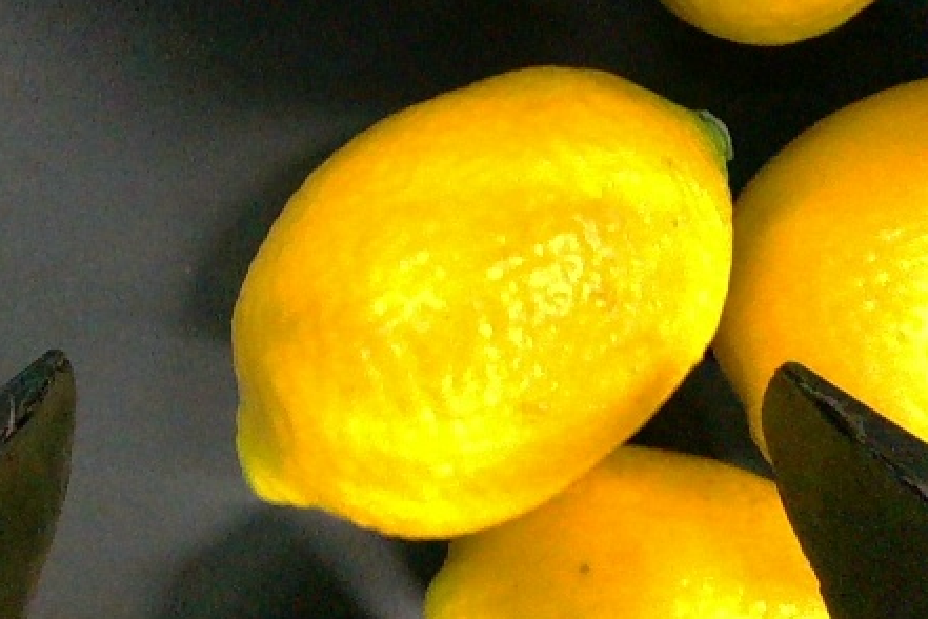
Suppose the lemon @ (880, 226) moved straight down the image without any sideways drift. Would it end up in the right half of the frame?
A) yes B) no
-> A
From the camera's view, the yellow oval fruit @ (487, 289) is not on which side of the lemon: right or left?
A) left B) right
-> B
